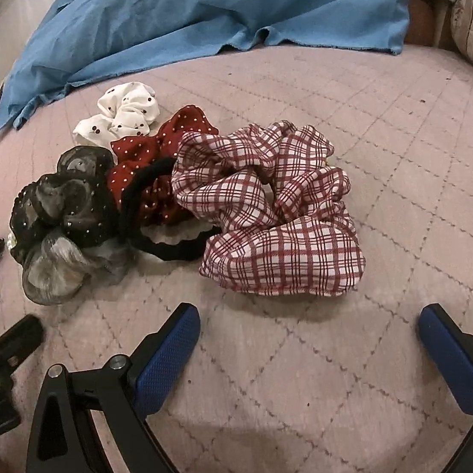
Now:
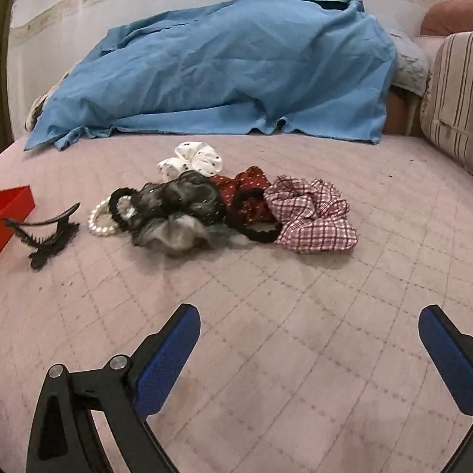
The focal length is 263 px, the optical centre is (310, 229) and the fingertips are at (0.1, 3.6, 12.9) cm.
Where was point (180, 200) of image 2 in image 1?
[48, 215]
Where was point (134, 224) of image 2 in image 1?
[19, 256]
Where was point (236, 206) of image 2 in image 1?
[132, 204]
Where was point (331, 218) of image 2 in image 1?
[304, 223]
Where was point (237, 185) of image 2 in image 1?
[157, 146]
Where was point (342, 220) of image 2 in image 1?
[328, 226]
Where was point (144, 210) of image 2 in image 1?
[24, 234]
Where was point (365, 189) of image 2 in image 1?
[386, 124]
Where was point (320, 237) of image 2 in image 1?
[276, 274]
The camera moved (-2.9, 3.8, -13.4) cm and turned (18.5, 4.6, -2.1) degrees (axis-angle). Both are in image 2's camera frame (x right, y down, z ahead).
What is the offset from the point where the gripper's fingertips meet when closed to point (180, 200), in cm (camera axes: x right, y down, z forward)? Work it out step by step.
Match in image 1: (48, 215)
Lens distortion: too large to triangulate
Depth by eye ≈ 20.6 cm
Right of the camera ≈ -11.2 cm
Down from the camera ≈ -2.5 cm
Offset = (right, down, depth) - fingertips = (-11.2, -2.5, 20.6) - (0.1, 3.6, 12.9) = (-11.3, -6.1, 7.7) cm
Between the fingers? no
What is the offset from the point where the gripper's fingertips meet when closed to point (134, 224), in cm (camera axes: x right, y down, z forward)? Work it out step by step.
Match in image 1: (19, 256)
Lens distortion: too large to triangulate
Depth by eye ≈ 19.5 cm
Right of the camera ≈ -15.6 cm
Down from the camera ≈ -0.5 cm
Offset = (right, down, depth) - fingertips = (-15.6, -0.5, 19.5) - (0.1, 3.6, 12.9) = (-15.7, -4.1, 6.6) cm
Between the fingers? no
